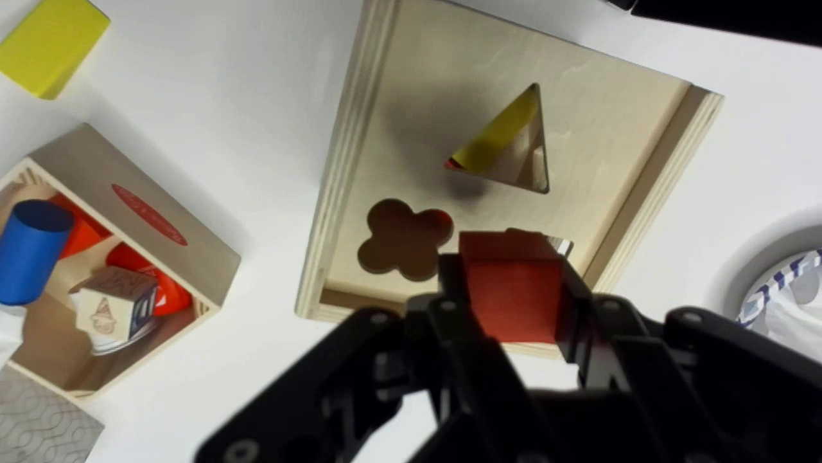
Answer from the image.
Query: To put a marker next to the orange block @ column 512, row 262 on the side nearest the yellow block @ column 47, row 47, should it go on the right or left of the orange block @ column 512, row 262 in the photo?
Result: Left
Query: Advising a photographer using on-camera flash on two matching objects: which risks being overexposed, the orange block @ column 512, row 262 or the yellow block @ column 47, row 47?
Result: The orange block
Query: Suppose the yellow block @ column 47, row 47 gets packed so it sits right over the orange block @ column 512, row 262. In the photo, does the yellow block @ column 47, row 47 move left or right?
Result: Right
Query: If the orange block @ column 512, row 262 and the yellow block @ column 47, row 47 were lined up directly in front of the lens without changing how far each is from it, which would be at least partly hidden, the orange block @ column 512, row 262 or the yellow block @ column 47, row 47?
Result: The yellow block
